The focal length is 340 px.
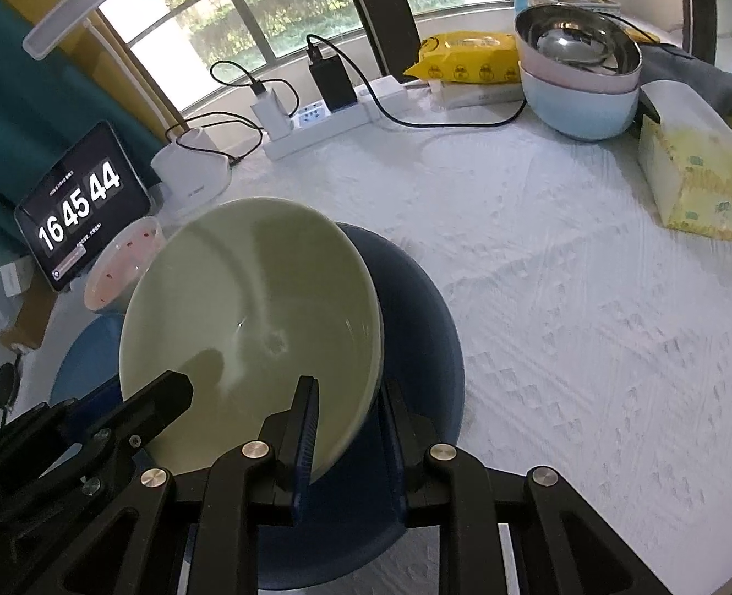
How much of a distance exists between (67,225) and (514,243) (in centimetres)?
58.6

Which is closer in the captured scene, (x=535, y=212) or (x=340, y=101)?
(x=535, y=212)

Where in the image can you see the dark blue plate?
[423, 323]

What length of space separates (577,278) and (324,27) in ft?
6.385

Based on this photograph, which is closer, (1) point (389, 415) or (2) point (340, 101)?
(1) point (389, 415)

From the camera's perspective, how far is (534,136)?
0.886ft

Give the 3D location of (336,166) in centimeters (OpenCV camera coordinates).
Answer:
(-3.0, -13.6, 33.4)

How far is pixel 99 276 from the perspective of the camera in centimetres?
29.6

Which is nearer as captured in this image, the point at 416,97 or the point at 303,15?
the point at 416,97

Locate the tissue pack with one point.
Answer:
(704,185)

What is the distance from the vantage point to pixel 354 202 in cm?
29.3

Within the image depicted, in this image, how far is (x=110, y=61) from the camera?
0.262m

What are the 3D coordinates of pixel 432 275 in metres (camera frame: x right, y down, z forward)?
(0.045, -0.015, 0.226)

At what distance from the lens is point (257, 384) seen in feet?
0.531

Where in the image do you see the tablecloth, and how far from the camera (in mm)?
(572,323), 175 mm

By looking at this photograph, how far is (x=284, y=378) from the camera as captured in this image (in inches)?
6.36

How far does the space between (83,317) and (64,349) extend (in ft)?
0.191

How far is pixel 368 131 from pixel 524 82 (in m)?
0.184

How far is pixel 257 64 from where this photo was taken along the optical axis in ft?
4.931

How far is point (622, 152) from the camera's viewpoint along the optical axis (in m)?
0.225
